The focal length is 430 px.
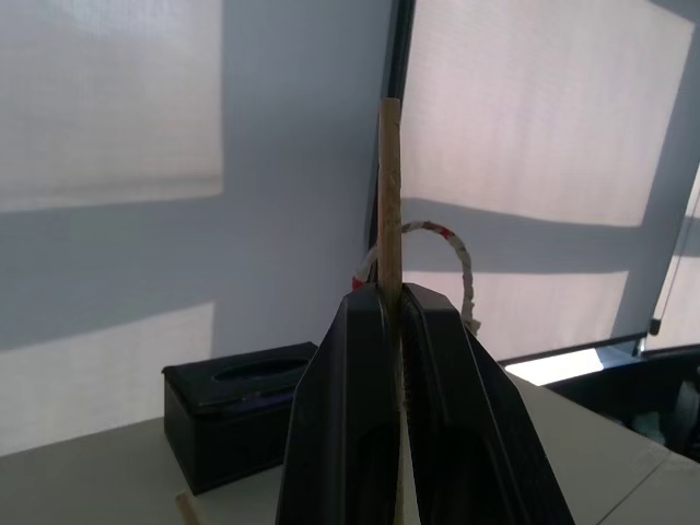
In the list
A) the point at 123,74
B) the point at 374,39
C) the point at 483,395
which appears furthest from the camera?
the point at 374,39

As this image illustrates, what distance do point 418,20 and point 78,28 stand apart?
615 mm

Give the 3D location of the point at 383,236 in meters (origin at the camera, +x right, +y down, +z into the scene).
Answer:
(0.008, -0.006, 0.096)

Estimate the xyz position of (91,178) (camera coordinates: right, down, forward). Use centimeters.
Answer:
(-36.5, -12.3, 61.0)

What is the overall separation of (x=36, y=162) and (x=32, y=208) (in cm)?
6.2

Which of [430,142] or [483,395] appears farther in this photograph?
[430,142]

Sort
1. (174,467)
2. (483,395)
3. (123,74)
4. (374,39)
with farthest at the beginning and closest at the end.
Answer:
1. (374,39)
2. (123,74)
3. (174,467)
4. (483,395)

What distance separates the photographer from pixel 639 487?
0.496 m

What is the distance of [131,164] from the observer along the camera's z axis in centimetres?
63.7

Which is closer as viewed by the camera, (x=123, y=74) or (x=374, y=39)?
(x=123, y=74)

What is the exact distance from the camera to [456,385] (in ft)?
0.211

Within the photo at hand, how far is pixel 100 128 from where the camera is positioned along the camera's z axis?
604 millimetres

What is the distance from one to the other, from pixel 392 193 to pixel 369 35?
0.832 meters

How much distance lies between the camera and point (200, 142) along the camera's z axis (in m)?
0.685

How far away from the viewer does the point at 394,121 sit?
10.3 centimetres

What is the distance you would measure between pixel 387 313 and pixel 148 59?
67.7cm

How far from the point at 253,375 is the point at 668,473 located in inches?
20.71

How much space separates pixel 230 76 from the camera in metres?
0.687

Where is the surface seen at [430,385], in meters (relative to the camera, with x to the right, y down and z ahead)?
(0.012, 0.018, 0.065)

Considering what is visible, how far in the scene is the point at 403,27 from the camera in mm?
841

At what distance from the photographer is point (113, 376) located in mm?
682

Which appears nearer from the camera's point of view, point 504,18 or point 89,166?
point 89,166

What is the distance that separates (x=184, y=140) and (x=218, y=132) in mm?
56
